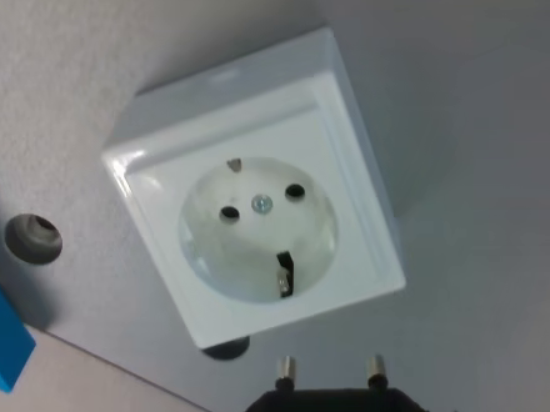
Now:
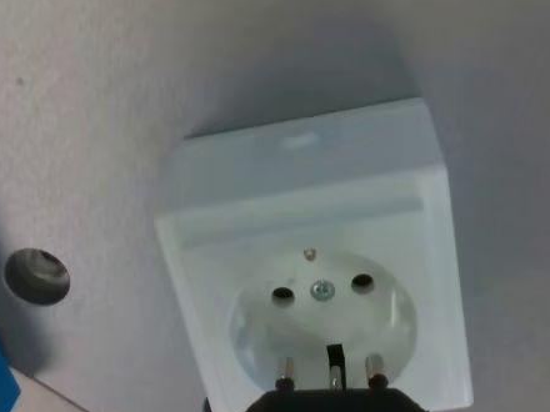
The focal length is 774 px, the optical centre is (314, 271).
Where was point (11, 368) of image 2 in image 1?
[25, 325]
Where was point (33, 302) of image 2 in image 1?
[33, 263]
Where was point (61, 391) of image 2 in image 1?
[72, 341]
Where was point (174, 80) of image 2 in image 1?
[115, 45]
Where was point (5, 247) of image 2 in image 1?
[2, 216]
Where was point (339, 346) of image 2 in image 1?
[287, 253]
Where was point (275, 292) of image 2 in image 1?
[222, 212]
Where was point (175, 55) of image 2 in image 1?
[112, 23]
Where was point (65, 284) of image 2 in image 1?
[59, 244]
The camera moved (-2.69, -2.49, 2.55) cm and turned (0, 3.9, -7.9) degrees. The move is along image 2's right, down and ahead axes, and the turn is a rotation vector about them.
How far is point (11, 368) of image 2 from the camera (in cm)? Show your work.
Match in image 1: (25, 325)
Lens distortion: small
With the camera's turn undone = (25, 325) rotated by (0, -3.9, 7.9) degrees = (-41, 281)
Parallax in y = 281 − 368 = -87 px
Pixels from centre = 281 − 271 = 10 px
Depth = (focal length × move down − pixels from centre × move ahead) / parallax = (774 × (-2.49) − 10 × 2.55) / (-87) = (-1927.26 − 25.5) / (-87) = -1952.76 / (-87) = 22.4 cm
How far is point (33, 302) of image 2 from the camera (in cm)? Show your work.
Match in image 1: (33, 263)
Lens distortion: small
With the camera's turn undone = (33, 263) rotated by (0, -3.9, 7.9) degrees = (-24, 219)
Parallax in y = 219 − 302 = -83 px
Pixels from centre = 219 − 271 = -52 px
Depth = (focal length × move down − pixels from centre × move ahead) / parallax = (774 × (-2.49) − (-52) × 2.55) / (-83) = (-1927.26 − (-132.6)) / (-83) = -1794.66 / (-83) = 21.6 cm
